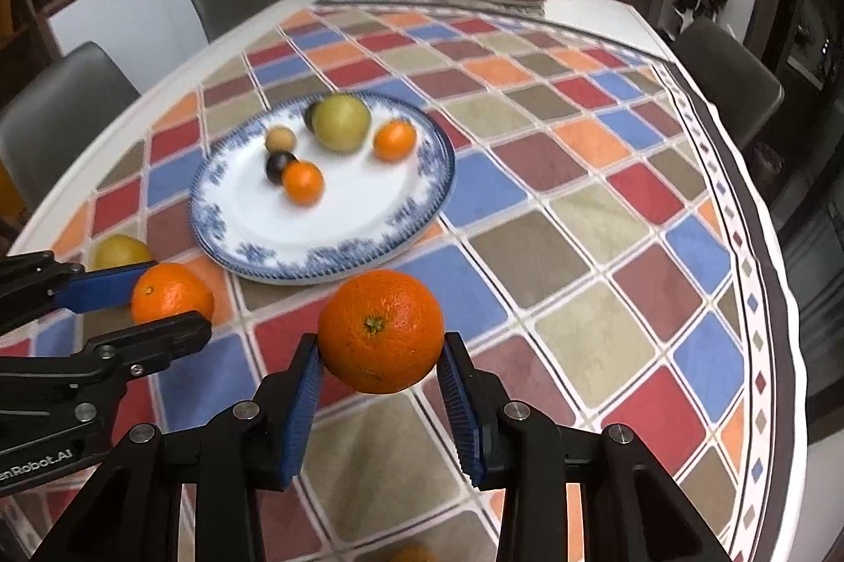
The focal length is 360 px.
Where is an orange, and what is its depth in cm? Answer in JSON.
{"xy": [379, 334], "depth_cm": 10.1}
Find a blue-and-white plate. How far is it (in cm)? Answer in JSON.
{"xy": [373, 208], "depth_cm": 25.9}
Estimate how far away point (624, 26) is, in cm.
55.0
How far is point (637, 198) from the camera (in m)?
0.253
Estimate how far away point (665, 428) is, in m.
0.148
